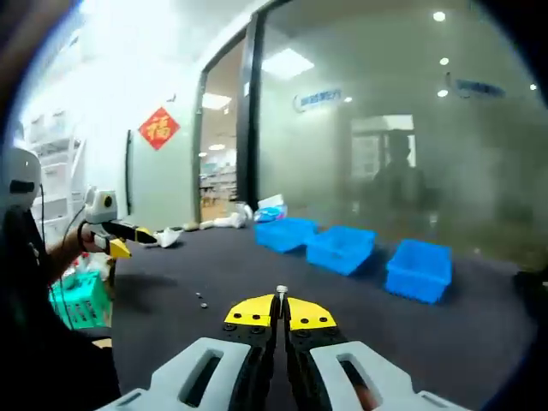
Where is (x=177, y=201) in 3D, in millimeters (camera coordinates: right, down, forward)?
(-1027, -97, 1568)

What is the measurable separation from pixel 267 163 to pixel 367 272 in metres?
0.727

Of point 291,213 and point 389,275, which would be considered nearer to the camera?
point 389,275

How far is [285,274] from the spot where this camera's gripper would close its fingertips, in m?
0.237

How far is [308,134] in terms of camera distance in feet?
2.296

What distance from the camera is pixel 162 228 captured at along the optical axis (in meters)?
1.491

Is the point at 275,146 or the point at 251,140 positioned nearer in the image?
the point at 275,146

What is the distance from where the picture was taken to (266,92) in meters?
0.839

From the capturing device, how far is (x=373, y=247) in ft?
1.543

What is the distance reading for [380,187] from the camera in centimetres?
52.8

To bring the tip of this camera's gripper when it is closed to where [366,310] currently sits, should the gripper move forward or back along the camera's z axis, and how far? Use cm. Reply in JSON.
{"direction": "forward", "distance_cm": 9.5}

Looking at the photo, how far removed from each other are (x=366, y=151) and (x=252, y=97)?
72.3 cm

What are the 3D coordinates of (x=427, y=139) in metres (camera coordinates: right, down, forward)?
(0.435, -0.214, 0.382)

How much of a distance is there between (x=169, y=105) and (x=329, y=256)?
6.298ft

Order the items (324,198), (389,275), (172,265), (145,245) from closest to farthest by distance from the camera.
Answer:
1. (389,275)
2. (172,265)
3. (145,245)
4. (324,198)

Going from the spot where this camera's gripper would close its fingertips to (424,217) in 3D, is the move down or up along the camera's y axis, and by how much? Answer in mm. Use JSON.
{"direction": "up", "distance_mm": 36}

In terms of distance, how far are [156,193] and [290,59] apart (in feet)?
5.113

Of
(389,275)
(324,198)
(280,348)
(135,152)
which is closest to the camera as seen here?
(280,348)

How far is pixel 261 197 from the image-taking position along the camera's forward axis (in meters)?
0.978

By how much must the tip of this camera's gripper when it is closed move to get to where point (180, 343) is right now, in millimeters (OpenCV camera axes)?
(-137, 108, 24)

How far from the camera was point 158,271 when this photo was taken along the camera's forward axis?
322 millimetres

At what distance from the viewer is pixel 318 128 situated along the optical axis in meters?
0.662

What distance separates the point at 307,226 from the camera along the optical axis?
52.6 centimetres

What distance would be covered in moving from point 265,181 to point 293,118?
350mm

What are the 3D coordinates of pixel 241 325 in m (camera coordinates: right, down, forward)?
(-0.019, 0.052, 0.069)

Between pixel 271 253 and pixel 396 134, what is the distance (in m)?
0.525

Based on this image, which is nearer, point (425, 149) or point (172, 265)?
point (172, 265)
